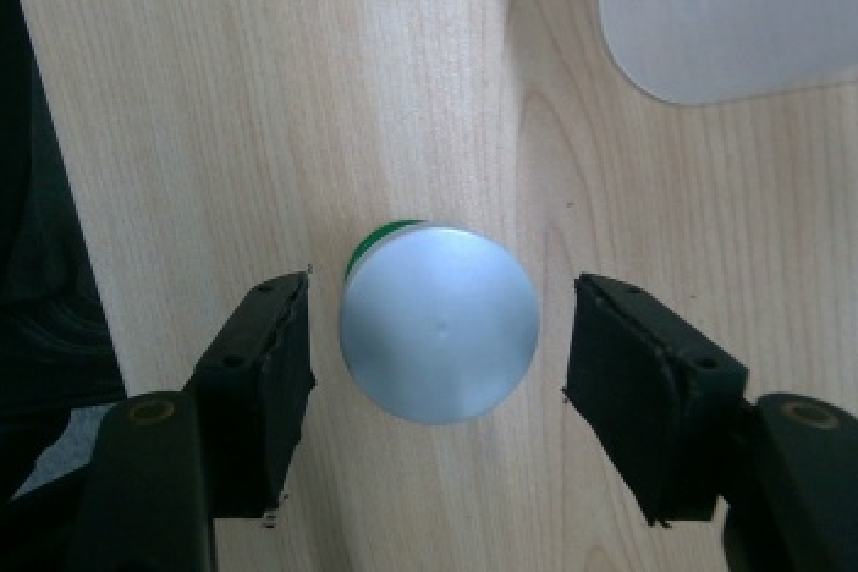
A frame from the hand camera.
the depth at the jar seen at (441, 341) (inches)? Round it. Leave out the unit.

3

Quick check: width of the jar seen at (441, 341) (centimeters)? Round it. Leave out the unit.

3

